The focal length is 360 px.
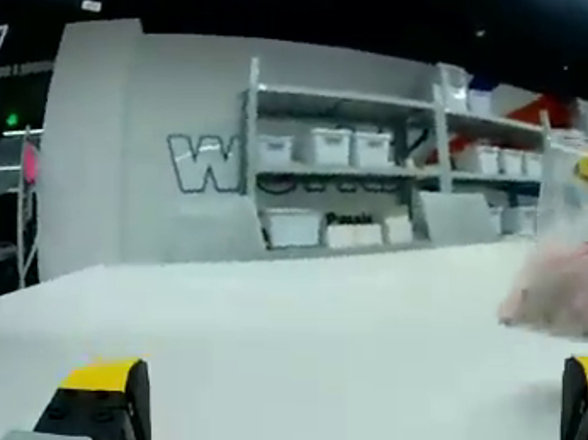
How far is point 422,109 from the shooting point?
278.5cm

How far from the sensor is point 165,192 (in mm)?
2809

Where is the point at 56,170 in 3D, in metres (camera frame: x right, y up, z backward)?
(-1.865, 0.351, -2.333)

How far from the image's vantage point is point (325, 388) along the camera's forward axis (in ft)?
0.72

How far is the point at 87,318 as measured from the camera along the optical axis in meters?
0.39

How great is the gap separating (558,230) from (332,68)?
11.484ft

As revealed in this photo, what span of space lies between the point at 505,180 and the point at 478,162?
0.39 meters

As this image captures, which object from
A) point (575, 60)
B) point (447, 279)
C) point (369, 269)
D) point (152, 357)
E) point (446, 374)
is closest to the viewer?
point (446, 374)

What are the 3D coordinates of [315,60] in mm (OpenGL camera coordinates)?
(169, 1551, -3264)

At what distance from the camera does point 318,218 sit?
277.2cm

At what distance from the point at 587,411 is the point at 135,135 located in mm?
3120

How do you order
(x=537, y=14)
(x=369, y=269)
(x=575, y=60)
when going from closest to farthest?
(x=369, y=269), (x=537, y=14), (x=575, y=60)

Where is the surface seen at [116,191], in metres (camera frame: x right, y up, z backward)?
(-1.376, 0.205, -2.522)

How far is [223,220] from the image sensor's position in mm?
1523

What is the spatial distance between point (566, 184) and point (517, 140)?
4.09m

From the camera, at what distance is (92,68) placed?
244.3 centimetres

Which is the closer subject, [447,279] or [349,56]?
[447,279]

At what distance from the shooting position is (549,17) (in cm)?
236.7

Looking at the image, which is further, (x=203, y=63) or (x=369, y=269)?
(x=203, y=63)

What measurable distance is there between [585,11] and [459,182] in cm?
221.7

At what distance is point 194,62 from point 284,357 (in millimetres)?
3170

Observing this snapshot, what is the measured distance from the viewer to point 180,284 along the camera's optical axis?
0.71 meters
